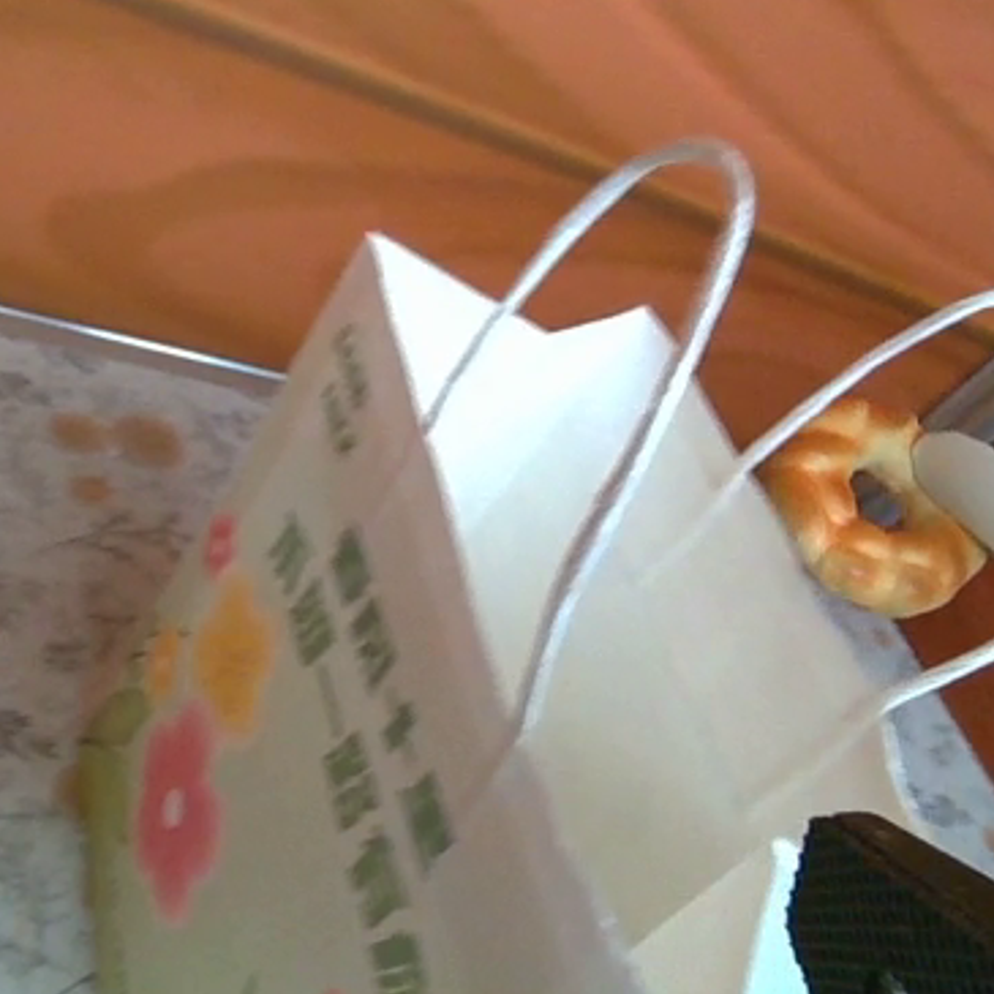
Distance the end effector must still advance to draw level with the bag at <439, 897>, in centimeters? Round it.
8 cm

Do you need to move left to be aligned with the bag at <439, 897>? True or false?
false

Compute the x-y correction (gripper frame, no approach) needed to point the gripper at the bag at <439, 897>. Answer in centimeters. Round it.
right 2 cm / down 9 cm

